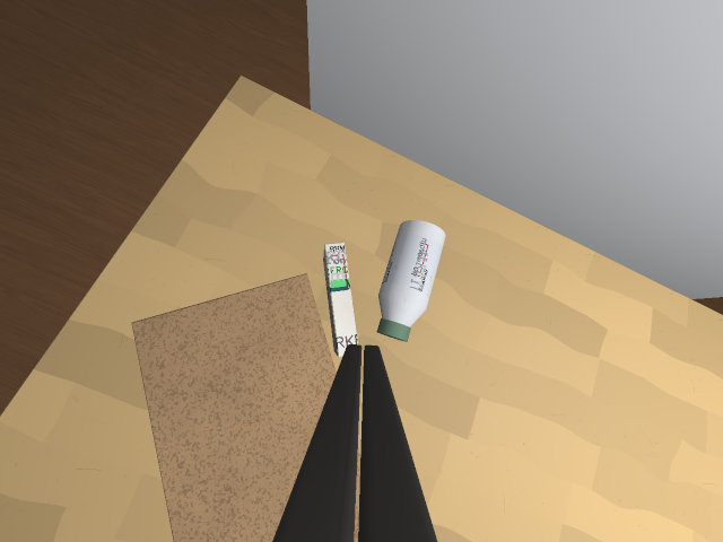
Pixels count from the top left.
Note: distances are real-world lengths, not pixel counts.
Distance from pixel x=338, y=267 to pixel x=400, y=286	6.0 cm
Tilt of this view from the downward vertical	14°
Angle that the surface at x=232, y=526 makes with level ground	0°
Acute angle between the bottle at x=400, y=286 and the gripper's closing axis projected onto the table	74°
